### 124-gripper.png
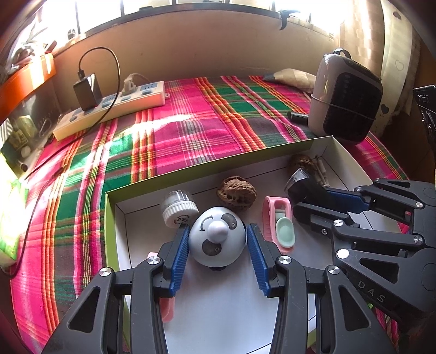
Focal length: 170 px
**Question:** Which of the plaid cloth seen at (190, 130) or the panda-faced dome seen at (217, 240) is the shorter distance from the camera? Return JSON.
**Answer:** {"estimate": "panda-faced dome"}

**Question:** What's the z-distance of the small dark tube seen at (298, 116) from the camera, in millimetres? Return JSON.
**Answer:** {"estimate_mm": 233}

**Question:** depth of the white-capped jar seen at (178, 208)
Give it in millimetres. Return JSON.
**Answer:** {"estimate_mm": 112}

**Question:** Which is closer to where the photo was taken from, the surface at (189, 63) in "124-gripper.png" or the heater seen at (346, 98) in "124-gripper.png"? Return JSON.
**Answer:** {"estimate": "heater seen at (346, 98) in \"124-gripper.png\""}

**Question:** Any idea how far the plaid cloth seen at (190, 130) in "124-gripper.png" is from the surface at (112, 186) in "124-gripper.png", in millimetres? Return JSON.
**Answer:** {"estimate_mm": 118}

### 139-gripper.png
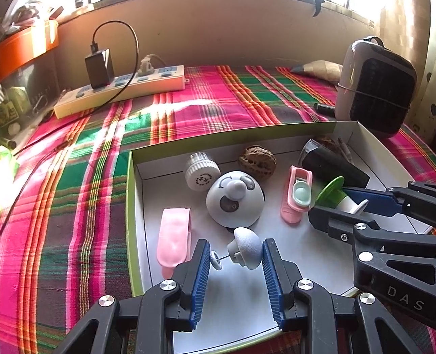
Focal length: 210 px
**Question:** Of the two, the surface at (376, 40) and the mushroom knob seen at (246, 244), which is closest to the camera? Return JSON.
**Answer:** {"estimate": "mushroom knob seen at (246, 244)"}

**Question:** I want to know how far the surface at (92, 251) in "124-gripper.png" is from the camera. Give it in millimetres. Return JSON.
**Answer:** {"estimate_mm": 112}

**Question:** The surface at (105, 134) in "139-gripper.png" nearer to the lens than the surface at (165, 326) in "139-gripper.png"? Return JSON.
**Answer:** {"estimate": false}

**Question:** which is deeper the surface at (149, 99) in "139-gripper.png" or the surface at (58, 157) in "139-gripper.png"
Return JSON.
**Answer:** {"estimate": "surface at (149, 99) in \"139-gripper.png\""}

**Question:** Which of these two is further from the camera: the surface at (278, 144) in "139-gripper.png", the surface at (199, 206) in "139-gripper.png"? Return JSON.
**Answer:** {"estimate": "surface at (278, 144) in \"139-gripper.png\""}

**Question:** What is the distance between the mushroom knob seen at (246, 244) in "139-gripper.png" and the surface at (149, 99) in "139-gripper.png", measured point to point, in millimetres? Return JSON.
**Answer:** {"estimate_mm": 278}

